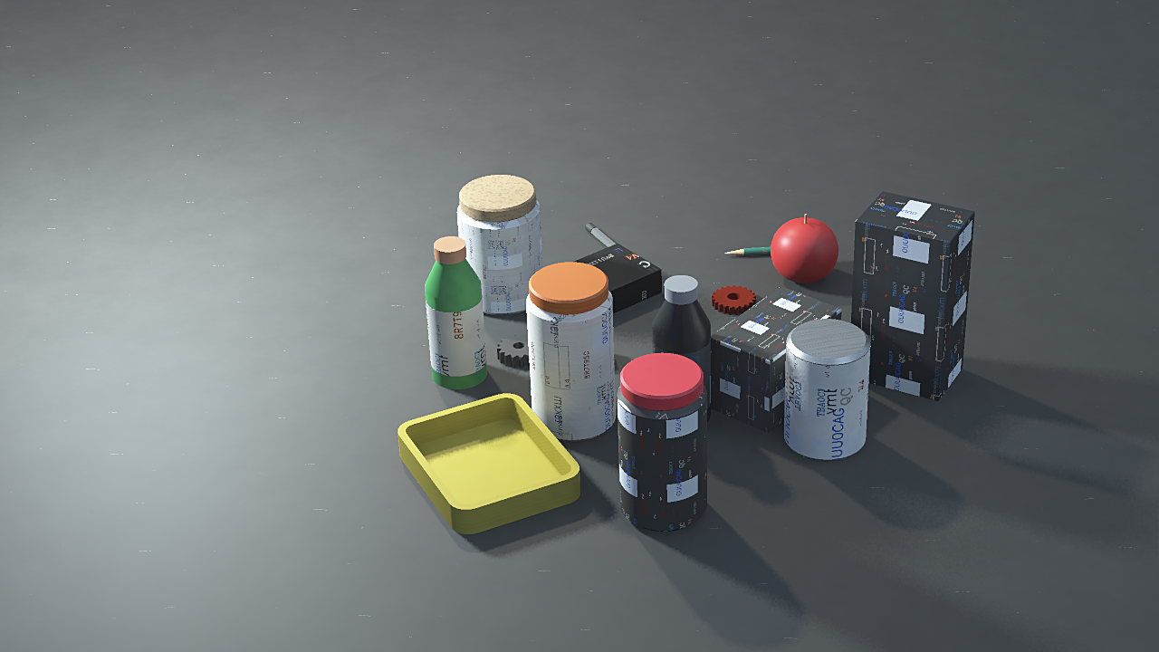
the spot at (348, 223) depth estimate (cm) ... 223
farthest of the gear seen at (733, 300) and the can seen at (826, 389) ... gear
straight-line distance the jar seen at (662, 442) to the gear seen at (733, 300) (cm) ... 39
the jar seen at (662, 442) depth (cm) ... 168
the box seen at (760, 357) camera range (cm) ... 182
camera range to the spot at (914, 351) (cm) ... 188
